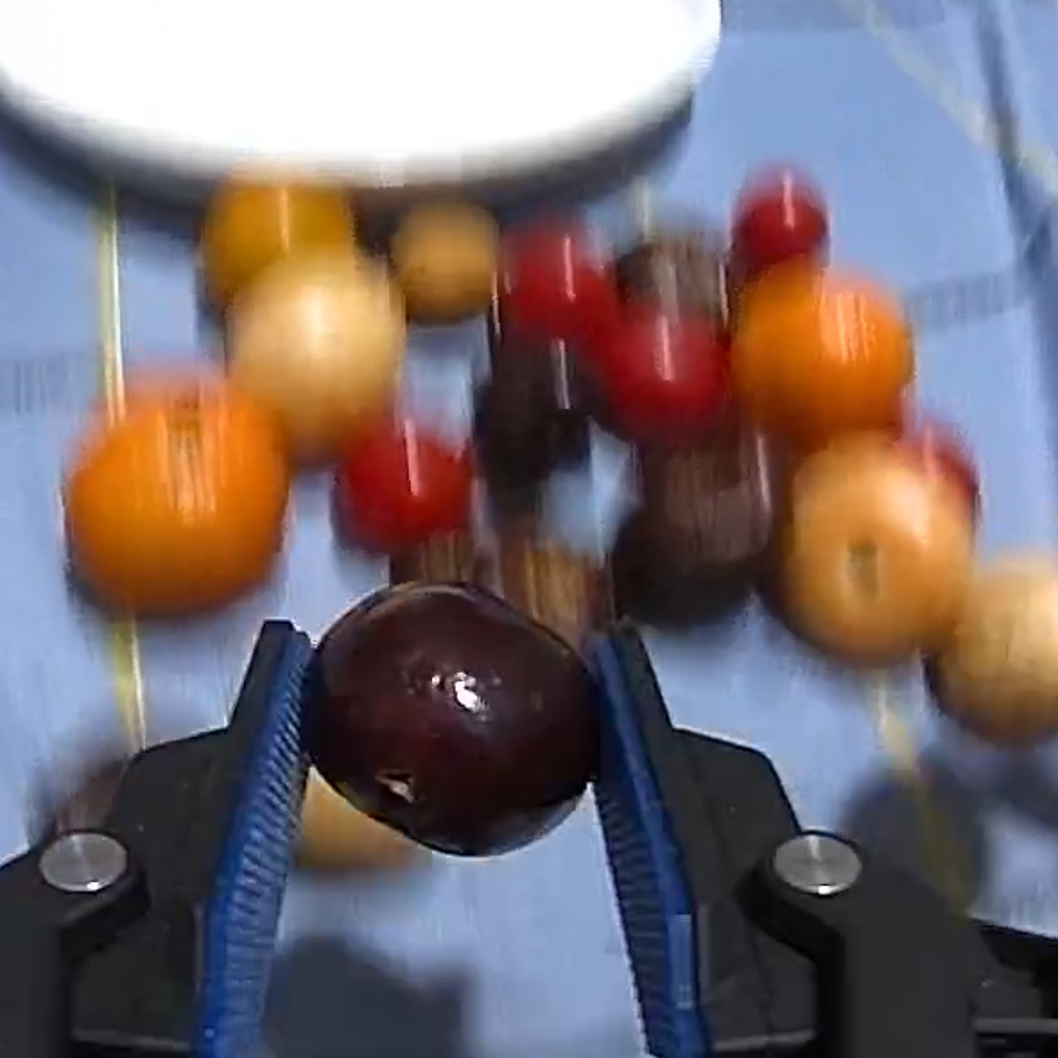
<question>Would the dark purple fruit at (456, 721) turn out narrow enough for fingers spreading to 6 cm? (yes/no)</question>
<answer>yes</answer>
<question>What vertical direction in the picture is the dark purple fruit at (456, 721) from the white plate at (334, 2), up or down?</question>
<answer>down</answer>
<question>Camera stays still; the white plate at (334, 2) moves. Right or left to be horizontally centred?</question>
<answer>right</answer>
